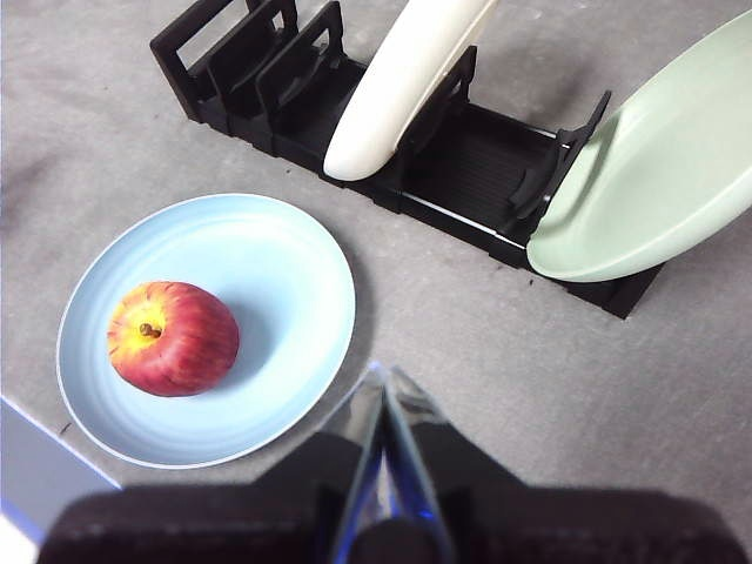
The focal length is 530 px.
Input: which is wider irl, the apple or the blue plate at x=254, y=252?
Output: The blue plate
Input: What should the robot do to move the apple at x=173, y=337 to where the blue plate at x=254, y=252 is? Give the distances along the camera's left/right, up/down and forward/back.
Output: Right by 2.0 centimeters, up by 5.4 centimeters, forward by 10.2 centimeters
